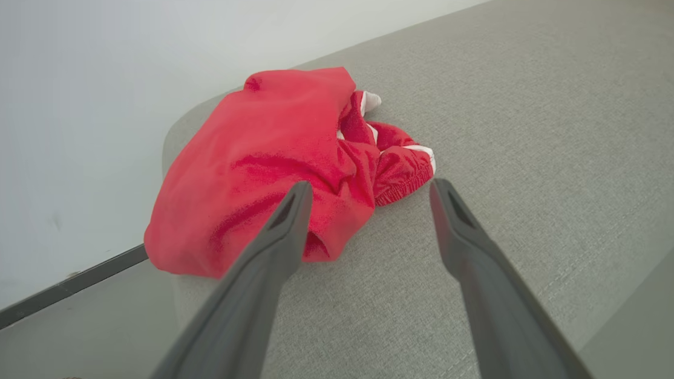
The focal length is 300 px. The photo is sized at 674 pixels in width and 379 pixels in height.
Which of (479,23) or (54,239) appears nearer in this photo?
(479,23)

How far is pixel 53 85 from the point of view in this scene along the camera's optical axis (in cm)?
46.8

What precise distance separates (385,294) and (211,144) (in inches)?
6.49

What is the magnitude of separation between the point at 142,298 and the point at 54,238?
0.243 metres

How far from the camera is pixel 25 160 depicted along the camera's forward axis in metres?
0.527

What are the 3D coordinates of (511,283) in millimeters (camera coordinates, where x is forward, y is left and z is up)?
(68, -41, -22)

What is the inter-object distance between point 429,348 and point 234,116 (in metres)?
0.211

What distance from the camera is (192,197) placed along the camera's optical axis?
0.205 metres

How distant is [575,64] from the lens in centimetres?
37.9

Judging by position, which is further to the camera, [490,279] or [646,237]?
[646,237]

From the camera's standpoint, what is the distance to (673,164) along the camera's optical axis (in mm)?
253

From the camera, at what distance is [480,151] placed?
0.983 ft

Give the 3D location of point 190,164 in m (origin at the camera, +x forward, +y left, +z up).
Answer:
(0.228, 0.110, 0.019)

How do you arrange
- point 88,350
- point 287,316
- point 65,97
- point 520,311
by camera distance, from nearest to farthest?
point 520,311
point 287,316
point 65,97
point 88,350

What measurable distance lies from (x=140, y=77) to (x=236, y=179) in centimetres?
46.3

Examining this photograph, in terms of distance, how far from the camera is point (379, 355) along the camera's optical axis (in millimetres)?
191

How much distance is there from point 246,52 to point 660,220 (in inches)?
24.33

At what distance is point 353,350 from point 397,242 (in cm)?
8.7

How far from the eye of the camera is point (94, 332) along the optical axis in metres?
0.608

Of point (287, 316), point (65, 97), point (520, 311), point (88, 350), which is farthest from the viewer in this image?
point (88, 350)

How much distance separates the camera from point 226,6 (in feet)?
1.603

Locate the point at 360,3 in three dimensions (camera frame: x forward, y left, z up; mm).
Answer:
(568, -46, 368)

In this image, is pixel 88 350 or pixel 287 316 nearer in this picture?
pixel 287 316
